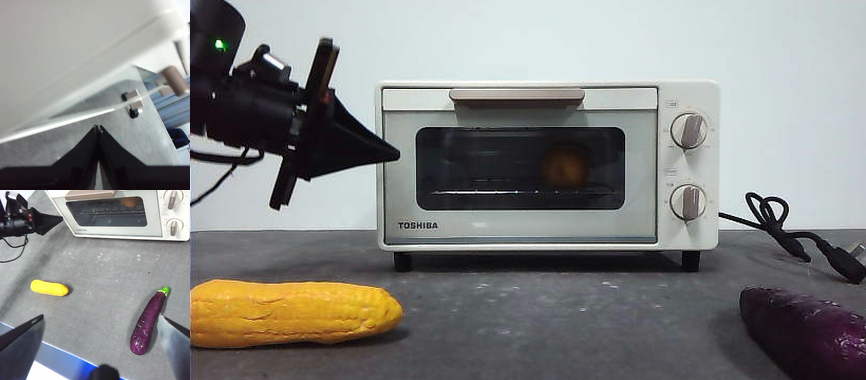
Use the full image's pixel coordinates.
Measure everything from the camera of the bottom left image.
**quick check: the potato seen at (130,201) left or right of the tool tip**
Right.

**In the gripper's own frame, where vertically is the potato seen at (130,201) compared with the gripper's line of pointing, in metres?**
Up by 0.100 metres.

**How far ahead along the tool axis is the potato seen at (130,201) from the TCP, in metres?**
0.343 metres.

